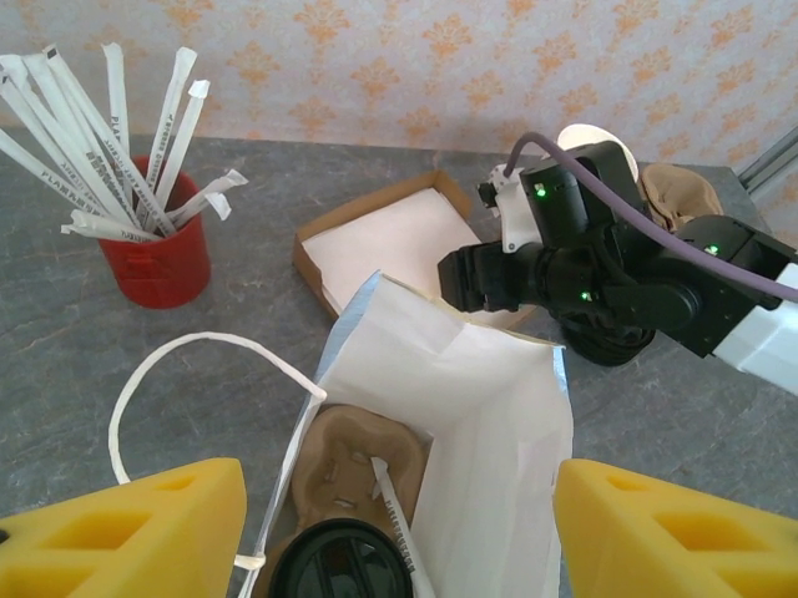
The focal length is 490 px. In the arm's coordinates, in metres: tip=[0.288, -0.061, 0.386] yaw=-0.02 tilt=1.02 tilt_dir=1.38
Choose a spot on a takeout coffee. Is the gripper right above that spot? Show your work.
Takeout coffee: pixel (334, 568)
Spot straight below the gripper: (295, 556)
Error right in the image ≈ 0.023 m
Error up in the image ≈ -0.007 m
Image right, in the arm's axes = (cos(yaw), sin(yaw)) = (cos(-0.02), sin(-0.02)) = (1.000, -0.020)
Image up, in the arm's axes = (-sin(yaw), cos(yaw)) = (0.020, 1.000)
Move = error right × image right + error up × image up = 0.023 × (1.000, -0.020) + (-0.007) × (0.020, 1.000) = (0.023, -0.007) m
New position = tip + move = (0.288, -0.061) + (0.023, -0.007) = (0.311, -0.068) m
Distance to move = √(0.023² + (-0.007)²) = 0.024 m
Lined up (within 0.02 m)? 0.024 ≥ 0.02, so no
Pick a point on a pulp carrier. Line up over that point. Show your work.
Pulp carrier: pixel (350, 455)
Spot straight below the gripper: (295, 556)
Error right in the image ≈ 0.052 m
Error up in the image ≈ 0.093 m
Image right, in the arm's axes = (cos(yaw), sin(yaw)) = (cos(-0.02), sin(-0.02)) = (1.000, -0.020)
Image up, in the arm's axes = (-sin(yaw), cos(yaw)) = (0.020, 1.000)
Move = error right × image right + error up × image up = 0.052 × (1.000, -0.020) + 0.093 × (0.020, 1.000) = (0.054, 0.092) m
New position = tip + move = (0.288, -0.061) + (0.054, 0.092) = (0.342, 0.031) m
Distance to move = √(0.054² + 0.092²) = 0.107 m
Lined up before the move (within 0.02 m)? 0.107 ≥ 0.02, so no
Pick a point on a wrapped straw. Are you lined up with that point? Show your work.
Wrapped straw: pixel (389, 503)
Spot straight below the gripper: (295, 556)
Error right in the image ≈ 0.086 m
Error up in the image ≈ 0.050 m
Image right, in the arm's axes = (cos(yaw), sin(yaw)) = (cos(-0.02), sin(-0.02)) = (1.000, -0.020)
Image up, in the arm's axes = (-sin(yaw), cos(yaw)) = (0.020, 1.000)
Move = error right × image right + error up × image up = 0.086 × (1.000, -0.020) + 0.050 × (0.020, 1.000) = (0.087, 0.048) m
New position = tip + move = (0.288, -0.061) + (0.087, 0.048) = (0.375, -0.013) m
Distance to move = √(0.087² + 0.048²) = 0.099 m
Lined up (within 0.02 m)? 0.099 ≥ 0.02, so no
